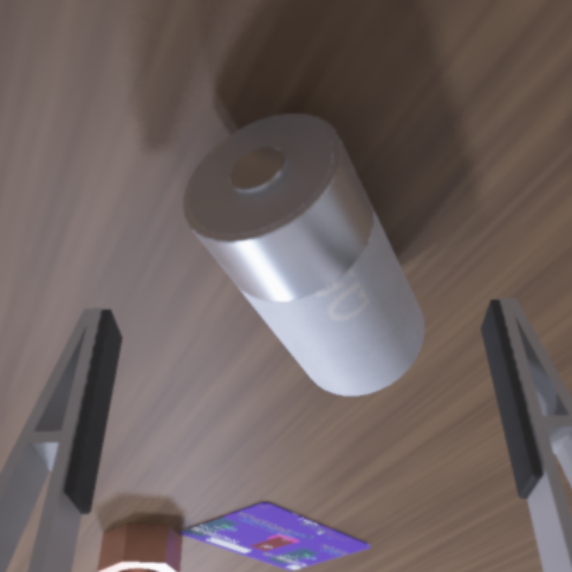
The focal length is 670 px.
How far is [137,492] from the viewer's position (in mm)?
285

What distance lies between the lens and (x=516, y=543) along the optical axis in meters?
0.357

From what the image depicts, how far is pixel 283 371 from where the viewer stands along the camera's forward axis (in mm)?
213

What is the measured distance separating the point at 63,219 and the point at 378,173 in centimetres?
7.4

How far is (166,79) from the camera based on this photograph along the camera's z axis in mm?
128

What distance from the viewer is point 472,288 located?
0.182 meters

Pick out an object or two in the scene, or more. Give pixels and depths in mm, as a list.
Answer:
- card (276,536): 331 mm
- battery (308,250): 120 mm
- nut (141,553): 305 mm

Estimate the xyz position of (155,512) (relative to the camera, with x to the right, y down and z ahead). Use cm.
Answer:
(-5.7, 9.9, 30.3)

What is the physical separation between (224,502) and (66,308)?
5.76 inches

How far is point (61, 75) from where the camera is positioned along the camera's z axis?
0.127 meters

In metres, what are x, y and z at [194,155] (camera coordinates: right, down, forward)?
(-0.020, -0.028, 0.143)

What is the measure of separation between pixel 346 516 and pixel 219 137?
0.750ft

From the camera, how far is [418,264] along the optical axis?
17.3 cm

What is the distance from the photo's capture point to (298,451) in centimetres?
26.0
